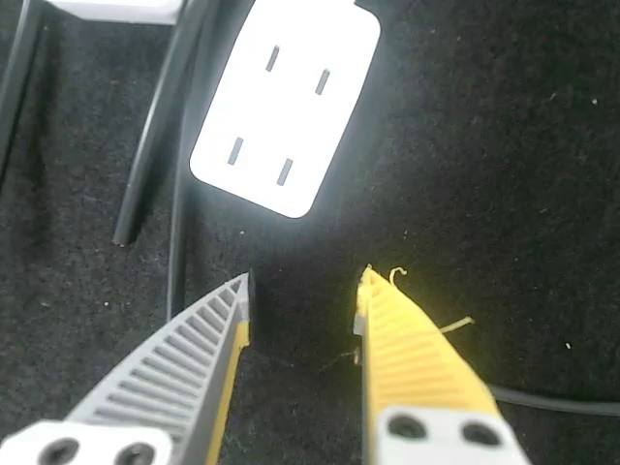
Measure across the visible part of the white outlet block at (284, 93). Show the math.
True size ≈ 2.9 cm
Opposite edges: (224, 70), (348, 119)
Size in the image = √((348 - 224)² + (119 - 70)²) = 133 px
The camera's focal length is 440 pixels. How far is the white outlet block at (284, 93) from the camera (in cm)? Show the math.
Distance from the camera = focal length · true size / size in the image = 440 · 2.9 / 133 = 9.6 cm
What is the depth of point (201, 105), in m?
0.115
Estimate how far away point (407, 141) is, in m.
0.123
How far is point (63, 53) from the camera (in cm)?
11.5
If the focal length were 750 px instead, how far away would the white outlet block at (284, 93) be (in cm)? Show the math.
Distance from the camera = focal length · true size / size in the image = 750 · 2.9 / 133 = 16.4 cm
